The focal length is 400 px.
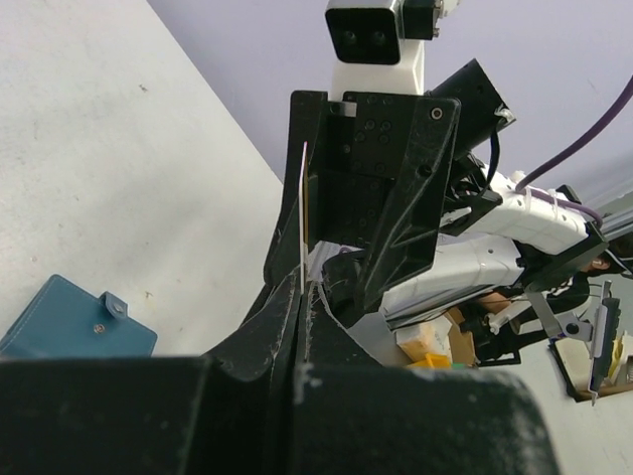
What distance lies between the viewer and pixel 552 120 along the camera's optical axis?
0.700 meters

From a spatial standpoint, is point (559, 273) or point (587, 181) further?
point (587, 181)

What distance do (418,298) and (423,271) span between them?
23.07 inches

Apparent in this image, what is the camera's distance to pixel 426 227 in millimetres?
236

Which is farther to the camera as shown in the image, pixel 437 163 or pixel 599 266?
pixel 599 266

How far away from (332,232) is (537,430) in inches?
9.55

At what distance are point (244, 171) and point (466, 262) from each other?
385mm

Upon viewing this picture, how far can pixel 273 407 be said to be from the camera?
0.175 feet

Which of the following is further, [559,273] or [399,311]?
[399,311]

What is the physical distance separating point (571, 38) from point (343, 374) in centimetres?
80.2

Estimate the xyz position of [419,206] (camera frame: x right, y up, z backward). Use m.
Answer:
(0.061, 0.018, -0.234)

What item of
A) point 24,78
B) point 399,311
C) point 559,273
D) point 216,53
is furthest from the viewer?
point 399,311

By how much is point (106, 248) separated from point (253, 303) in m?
0.205

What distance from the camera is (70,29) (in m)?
0.486

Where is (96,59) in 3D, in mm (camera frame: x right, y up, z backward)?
(-279, 225, -498)

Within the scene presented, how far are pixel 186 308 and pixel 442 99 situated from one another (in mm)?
339

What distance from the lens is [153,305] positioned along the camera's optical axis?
1.305ft

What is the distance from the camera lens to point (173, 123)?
0.571 meters

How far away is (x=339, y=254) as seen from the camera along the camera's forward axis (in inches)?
20.87

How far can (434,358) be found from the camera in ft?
2.723

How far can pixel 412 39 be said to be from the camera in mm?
232

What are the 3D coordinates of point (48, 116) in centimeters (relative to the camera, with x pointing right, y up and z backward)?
(-27.3, 12.3, -39.9)

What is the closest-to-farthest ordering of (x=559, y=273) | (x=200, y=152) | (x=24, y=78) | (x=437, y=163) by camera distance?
1. (x=437, y=163)
2. (x=24, y=78)
3. (x=559, y=273)
4. (x=200, y=152)
